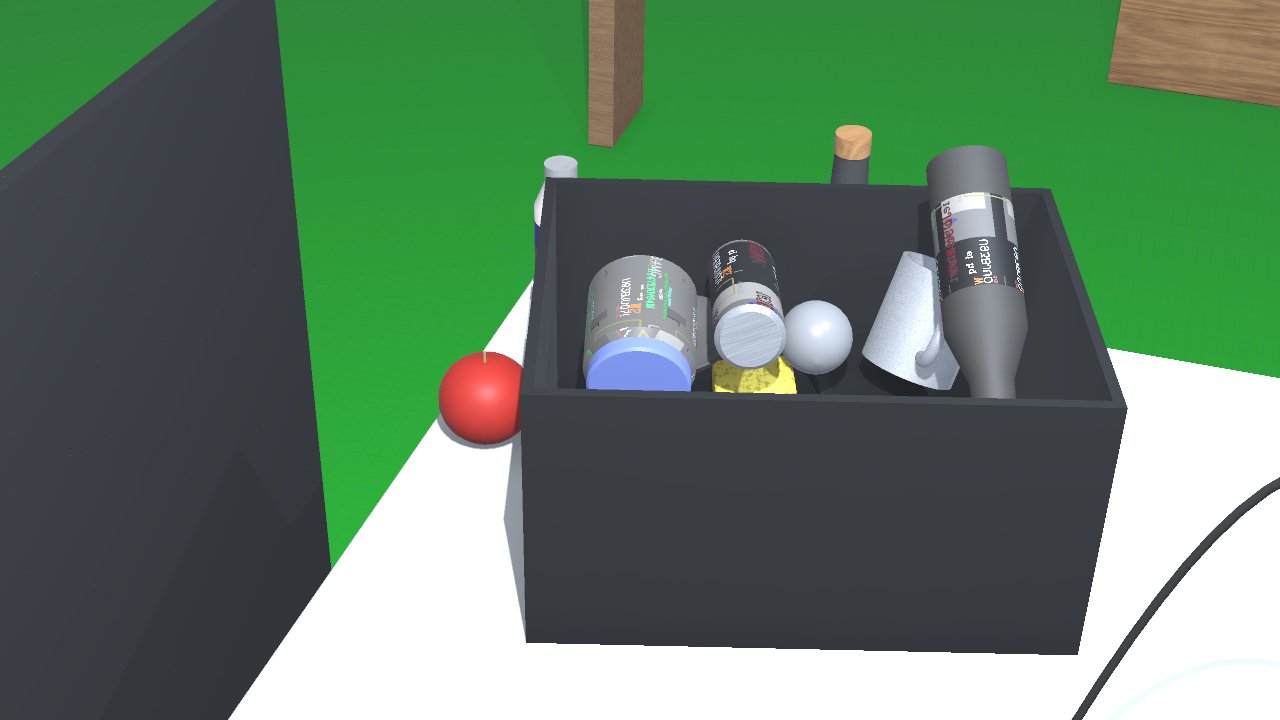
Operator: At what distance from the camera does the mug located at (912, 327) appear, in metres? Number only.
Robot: 1.40
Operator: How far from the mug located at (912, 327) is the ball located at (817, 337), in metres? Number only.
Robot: 0.07
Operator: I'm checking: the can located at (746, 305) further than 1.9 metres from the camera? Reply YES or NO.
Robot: NO
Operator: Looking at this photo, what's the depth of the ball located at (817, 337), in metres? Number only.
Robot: 1.39
